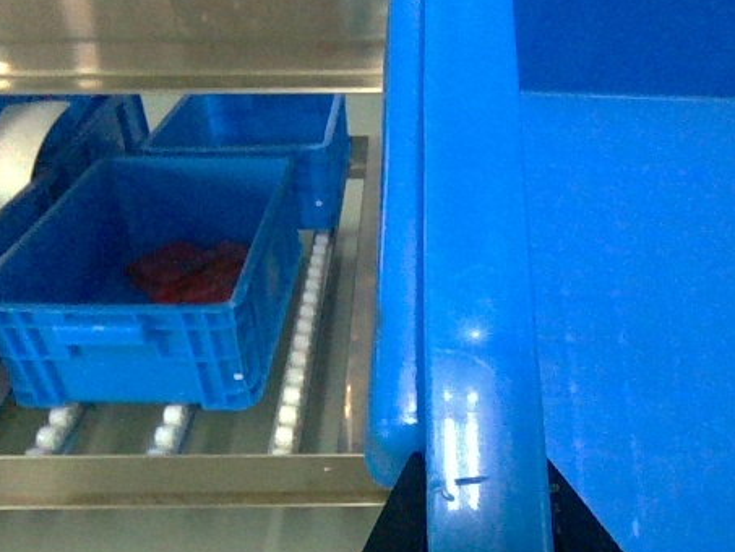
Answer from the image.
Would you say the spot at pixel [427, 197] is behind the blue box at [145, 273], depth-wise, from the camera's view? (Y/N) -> N
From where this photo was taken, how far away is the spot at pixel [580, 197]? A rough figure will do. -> 28 cm
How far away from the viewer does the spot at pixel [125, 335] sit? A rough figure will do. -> 76 cm
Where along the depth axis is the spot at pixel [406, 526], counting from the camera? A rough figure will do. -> 8 cm
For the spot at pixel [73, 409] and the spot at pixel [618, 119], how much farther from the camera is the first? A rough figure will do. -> 55 cm
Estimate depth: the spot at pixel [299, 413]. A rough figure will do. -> 94 cm
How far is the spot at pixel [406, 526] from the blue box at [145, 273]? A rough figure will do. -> 102 cm
